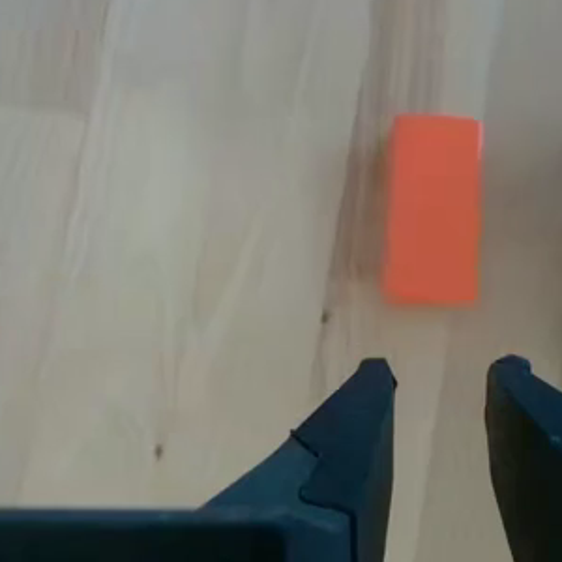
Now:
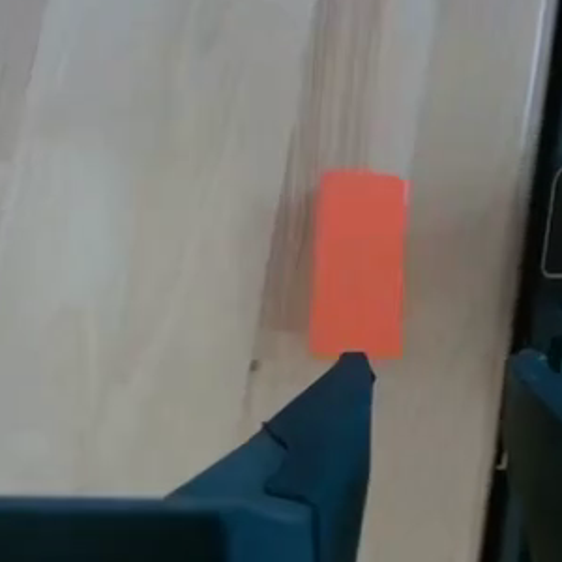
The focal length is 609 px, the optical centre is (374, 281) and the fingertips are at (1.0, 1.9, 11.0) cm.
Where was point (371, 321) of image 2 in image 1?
[446, 268]
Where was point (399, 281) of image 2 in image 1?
[475, 226]
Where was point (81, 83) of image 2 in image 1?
[155, 35]
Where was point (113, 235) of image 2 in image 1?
[187, 188]
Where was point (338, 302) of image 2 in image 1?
[412, 249]
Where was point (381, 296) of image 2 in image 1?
[456, 242]
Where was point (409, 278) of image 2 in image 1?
[482, 227]
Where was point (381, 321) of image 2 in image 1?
[456, 268]
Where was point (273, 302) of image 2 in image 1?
[345, 251]
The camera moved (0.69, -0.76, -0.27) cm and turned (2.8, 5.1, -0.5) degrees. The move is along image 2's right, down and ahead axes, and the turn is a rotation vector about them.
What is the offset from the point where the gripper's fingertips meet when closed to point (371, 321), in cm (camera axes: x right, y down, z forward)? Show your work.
Match in image 1: (446, 268)
Lens distortion: small
With the camera's turn undone = (446, 268) rotated by (-2.8, -5.1, 0.5) degrees = (391, 298)
Shift in y = 298 - 321 = -23 px
Pixels from centre = 298 - 281 = 17 px
Depth = (focal length * move down - pixels from centre * move ahead) / shift = (609 * (-0.76) - 17 * (-0.27)) / (-23) = (-462.84 - (-4.59)) / (-23) = -458.25 / (-23) = 19.9 cm
Right of the camera = (x - centre x) * depth / focal length = (371 - 374) * 19.9 / 609 = -0.1 cm
Down from the camera = (y - centre y) * depth / focal length = (321 - 281) * 19.9 / 609 = 1.3 cm
Offset = (right, down, depth) - fingertips = (-0.1, 1.3, 19.9) - (1.0, 1.9, 11.0) = (-1.1, -0.6, 8.9) cm
Between the fingers? no
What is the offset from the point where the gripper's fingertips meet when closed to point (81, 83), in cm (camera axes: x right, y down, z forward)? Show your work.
Match in image 1: (155, 35)
Lens distortion: small
With the camera's turn undone = (155, 35) rotated by (-2.8, -5.1, 0.5) degrees = (99, 59)
Shift in y = 59 - 83 = -24 px
Pixels from centre = 59 - 281 = -222 px
Depth = (focal length * move down - pixels from centre * move ahead) / shift = (609 * (-0.76) - (-222) * (-0.27)) / (-24) = (-462.84 - 59.94) / (-24) = -522.78 / (-24) = 21.8 cm
Right of the camera ≈ -10.6 cm
Down from the camera ≈ -7.2 cm
Offset = (right, down, depth) - fingertips = (-10.6, -7.2, 21.8) - (1.0, 1.9, 11.0) = (-11.6, -9.1, 10.8) cm
Between the fingers? no
